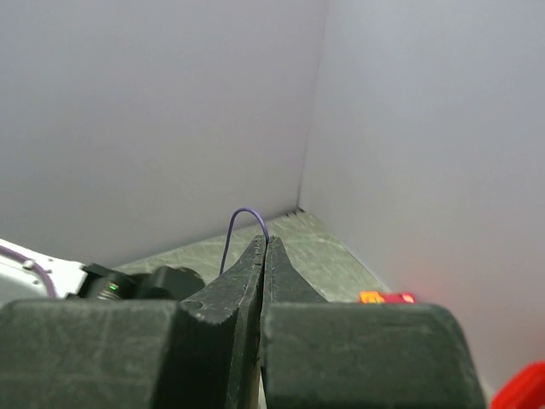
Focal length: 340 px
Check which of the point at (263,156) and the point at (384,24) is farther from the camera.
Options: the point at (384,24) | the point at (263,156)
Answer: the point at (263,156)
Give the depth of the point at (368,142) relative to the camera.
Options: 414 millimetres | 213 millimetres | 110 millimetres | 805 millimetres
Answer: 805 millimetres
The point at (86,181) or the point at (21,95): which one is farther away from the camera?
Options: the point at (86,181) | the point at (21,95)
Answer: the point at (86,181)
What's the camera depth reading for the point at (369,123)?
Options: 786 millimetres | 1306 millimetres
Answer: 786 millimetres
How far is the point at (43,133) from the point at (21,95)?
Options: 73 millimetres | 109 millimetres | 50 millimetres | 34 millimetres
Answer: 73 millimetres
How far into the scene is the point at (43,133), counting from the camera?
Options: 1162 millimetres | 622 millimetres
Answer: 622 millimetres
